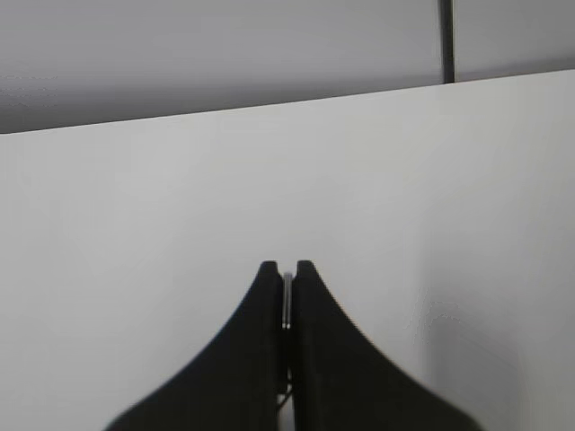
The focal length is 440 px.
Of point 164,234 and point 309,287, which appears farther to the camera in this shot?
point 164,234

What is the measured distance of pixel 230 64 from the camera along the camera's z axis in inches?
12.33

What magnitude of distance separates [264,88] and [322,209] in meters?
0.116

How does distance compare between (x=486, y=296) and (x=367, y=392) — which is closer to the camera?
(x=367, y=392)

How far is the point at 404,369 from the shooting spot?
219 millimetres

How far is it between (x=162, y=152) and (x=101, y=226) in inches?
2.76

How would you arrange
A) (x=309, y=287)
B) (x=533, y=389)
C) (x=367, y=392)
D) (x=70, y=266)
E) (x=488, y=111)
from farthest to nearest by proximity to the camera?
(x=70, y=266), (x=488, y=111), (x=533, y=389), (x=309, y=287), (x=367, y=392)

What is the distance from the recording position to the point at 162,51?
0.314 meters

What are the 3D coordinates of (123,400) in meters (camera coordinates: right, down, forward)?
(-0.099, 0.120, 0.265)

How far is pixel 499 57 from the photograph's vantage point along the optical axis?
0.261 m

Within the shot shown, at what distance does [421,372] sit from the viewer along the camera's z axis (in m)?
0.215

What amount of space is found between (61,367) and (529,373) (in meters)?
0.271

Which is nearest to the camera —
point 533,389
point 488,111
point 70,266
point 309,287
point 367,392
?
point 367,392

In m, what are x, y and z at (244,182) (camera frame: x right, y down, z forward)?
(-0.030, -0.011, 0.298)

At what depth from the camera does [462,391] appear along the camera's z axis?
20.6cm

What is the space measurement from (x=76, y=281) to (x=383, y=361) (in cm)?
29.3

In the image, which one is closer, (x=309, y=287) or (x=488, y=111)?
(x=309, y=287)

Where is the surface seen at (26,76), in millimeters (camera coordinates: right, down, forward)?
(-224, -104, 379)

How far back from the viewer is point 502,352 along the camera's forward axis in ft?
0.678

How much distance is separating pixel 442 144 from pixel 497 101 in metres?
0.040

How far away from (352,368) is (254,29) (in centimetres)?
24.6

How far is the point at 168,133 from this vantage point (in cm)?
34.1

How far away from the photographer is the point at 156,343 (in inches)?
10.73
